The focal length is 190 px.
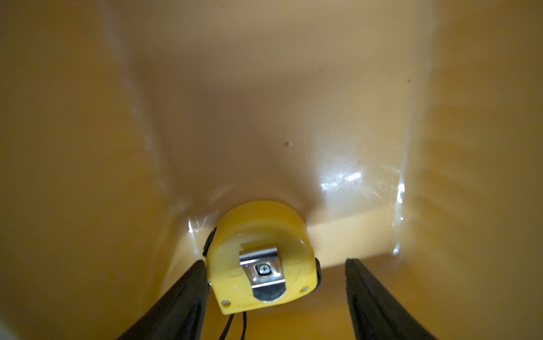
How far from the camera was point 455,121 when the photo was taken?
7.7 cm

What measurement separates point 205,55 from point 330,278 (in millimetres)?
146

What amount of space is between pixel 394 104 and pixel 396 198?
0.170 feet

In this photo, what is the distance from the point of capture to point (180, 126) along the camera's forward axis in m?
0.092

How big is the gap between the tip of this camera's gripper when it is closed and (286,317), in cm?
5.8

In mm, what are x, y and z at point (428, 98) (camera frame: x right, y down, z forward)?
(70, -28, 86)

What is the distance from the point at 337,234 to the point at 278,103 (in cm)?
8.3

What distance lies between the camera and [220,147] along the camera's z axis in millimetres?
97

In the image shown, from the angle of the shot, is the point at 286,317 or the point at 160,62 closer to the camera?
the point at 160,62

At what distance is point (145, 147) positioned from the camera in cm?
9.2

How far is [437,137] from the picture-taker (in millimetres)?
86

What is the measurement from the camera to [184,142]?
0.312 ft

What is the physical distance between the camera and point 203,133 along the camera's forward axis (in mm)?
94

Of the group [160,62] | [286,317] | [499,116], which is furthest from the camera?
[286,317]

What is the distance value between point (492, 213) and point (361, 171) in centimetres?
5.0

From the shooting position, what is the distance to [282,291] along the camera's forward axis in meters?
0.100

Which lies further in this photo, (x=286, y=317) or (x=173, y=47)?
(x=286, y=317)

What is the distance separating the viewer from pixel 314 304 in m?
0.133

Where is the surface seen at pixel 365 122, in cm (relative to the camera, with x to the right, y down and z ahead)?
(4.6, -2.0, 9.7)

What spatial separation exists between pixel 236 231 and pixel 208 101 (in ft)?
0.192

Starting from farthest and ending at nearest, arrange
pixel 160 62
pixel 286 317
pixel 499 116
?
pixel 286 317, pixel 160 62, pixel 499 116

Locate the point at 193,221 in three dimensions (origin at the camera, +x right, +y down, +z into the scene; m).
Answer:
(-0.047, 0.031, 0.110)

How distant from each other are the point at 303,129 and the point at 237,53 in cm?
4.4

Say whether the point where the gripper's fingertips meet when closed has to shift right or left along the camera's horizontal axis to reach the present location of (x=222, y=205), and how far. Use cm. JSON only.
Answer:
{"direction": "left", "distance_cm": 3.0}

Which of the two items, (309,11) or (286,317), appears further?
(286,317)

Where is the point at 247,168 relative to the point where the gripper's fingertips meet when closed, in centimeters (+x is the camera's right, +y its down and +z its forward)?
(-1.5, -4.8, 0.7)

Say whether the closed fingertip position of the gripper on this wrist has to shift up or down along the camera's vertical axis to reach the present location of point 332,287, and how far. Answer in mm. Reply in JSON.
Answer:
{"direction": "down", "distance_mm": 31}
